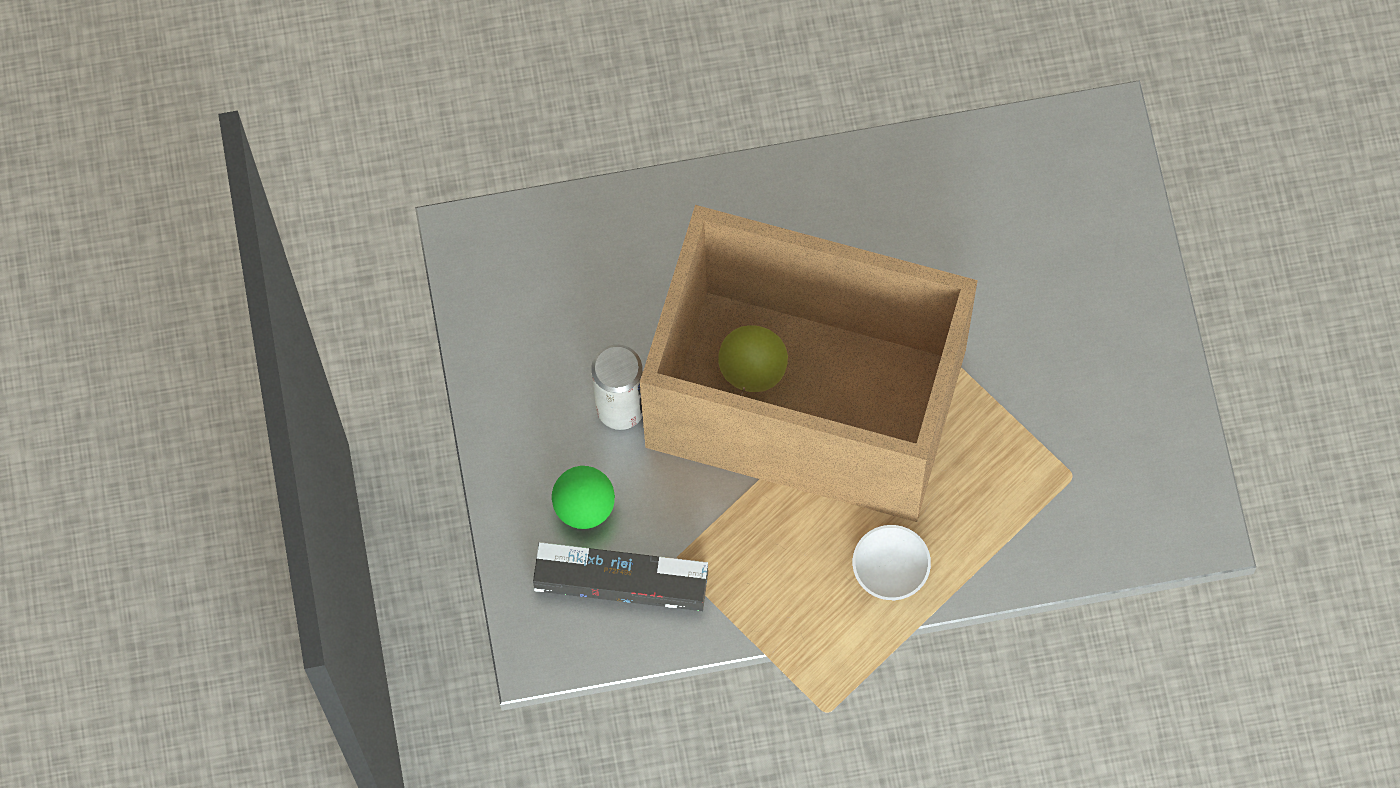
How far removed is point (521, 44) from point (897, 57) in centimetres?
50.3

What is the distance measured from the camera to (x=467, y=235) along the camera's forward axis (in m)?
4.095

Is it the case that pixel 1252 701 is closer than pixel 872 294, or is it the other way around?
pixel 872 294

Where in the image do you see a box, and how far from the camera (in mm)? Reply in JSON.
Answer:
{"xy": [620, 576], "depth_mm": 3930}

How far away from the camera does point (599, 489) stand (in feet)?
12.919

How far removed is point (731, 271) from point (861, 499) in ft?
0.910

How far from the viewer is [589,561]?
393.6cm

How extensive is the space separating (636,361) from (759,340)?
14.7 centimetres

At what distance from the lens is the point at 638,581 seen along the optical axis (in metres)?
3.929

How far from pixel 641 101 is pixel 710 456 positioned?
1.133 metres

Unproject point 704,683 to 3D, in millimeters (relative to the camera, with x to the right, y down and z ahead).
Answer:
(6, 366, 4758)

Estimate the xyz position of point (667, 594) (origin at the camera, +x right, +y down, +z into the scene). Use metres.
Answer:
(-0.034, 0.209, 3.924)

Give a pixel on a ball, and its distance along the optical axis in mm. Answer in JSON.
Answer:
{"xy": [583, 497], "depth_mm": 3931}

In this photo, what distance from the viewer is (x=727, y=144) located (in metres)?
4.989

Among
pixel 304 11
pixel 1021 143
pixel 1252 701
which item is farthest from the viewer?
pixel 304 11

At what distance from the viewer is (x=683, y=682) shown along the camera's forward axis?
475.9 cm

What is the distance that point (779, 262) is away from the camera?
3.913m

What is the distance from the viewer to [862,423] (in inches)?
158.16
